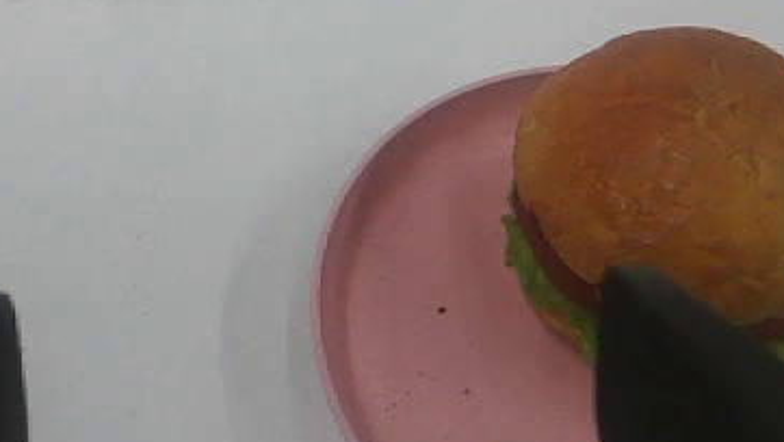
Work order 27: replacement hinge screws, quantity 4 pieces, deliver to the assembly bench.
Q: What's the lateral misalignment of the pink plate near (466, 326) relative to the jaws? Roughly is fine.
A: 7 cm right
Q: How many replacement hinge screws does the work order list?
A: 4 pieces
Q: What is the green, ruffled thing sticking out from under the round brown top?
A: Lettuce, or something made to look like it
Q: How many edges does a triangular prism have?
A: A triangular prism has nine edges.
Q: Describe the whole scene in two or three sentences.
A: A burger in a shiny golden-brown bun, with green lettuce poking out, sits on a pink plate with a raised rim. The plate rests on a plain pale surface and has a few dark specks on it. Dark gripper fingers show at the edges of the view, one of them in front of the burger.
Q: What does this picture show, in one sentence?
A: It shows a burger on a pink plate, seen from above, with parts of a dark gripper in view.
Q: how far do the fingers have to go forward to get to the pink plate near (466, 326)
Roughly is fine.
A: 23 cm
